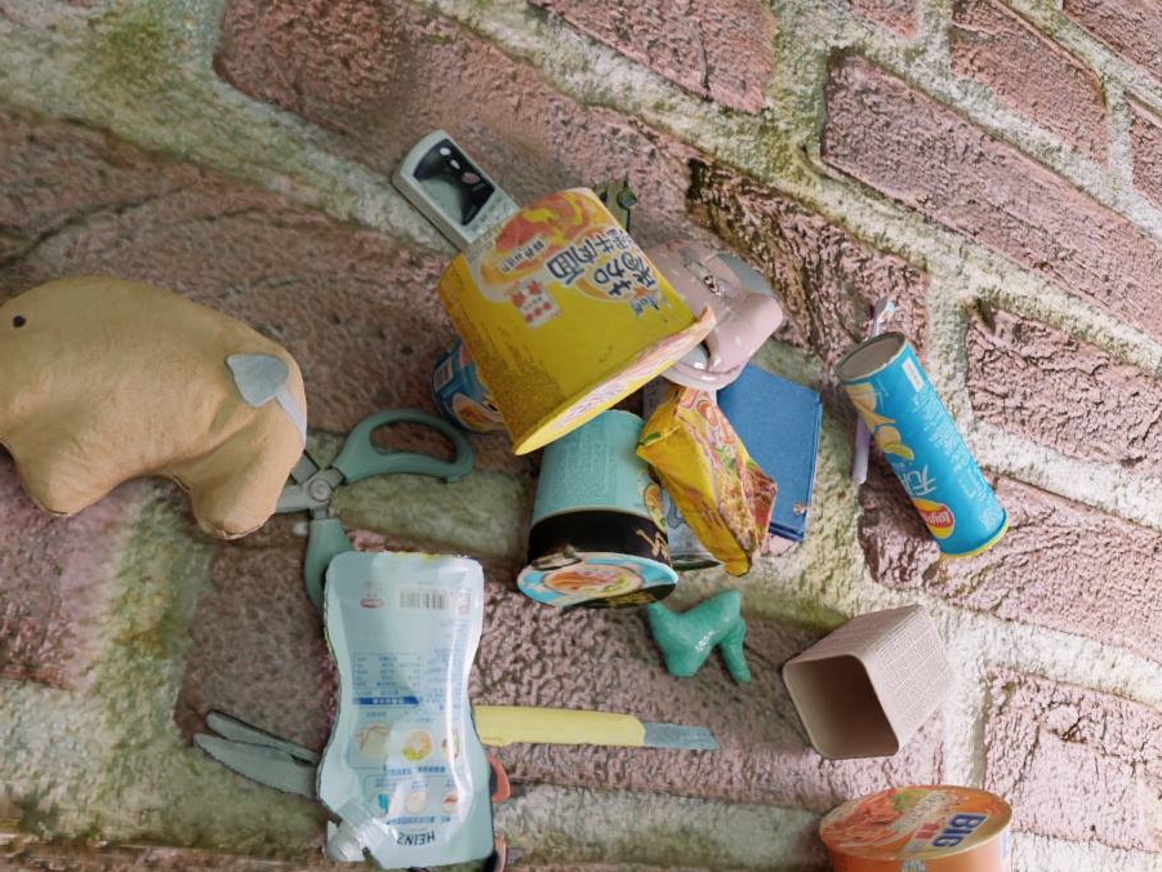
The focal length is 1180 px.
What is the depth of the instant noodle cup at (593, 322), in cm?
69.5
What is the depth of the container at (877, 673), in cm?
97.2
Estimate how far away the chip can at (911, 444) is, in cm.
106.5
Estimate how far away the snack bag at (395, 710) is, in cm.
72.8
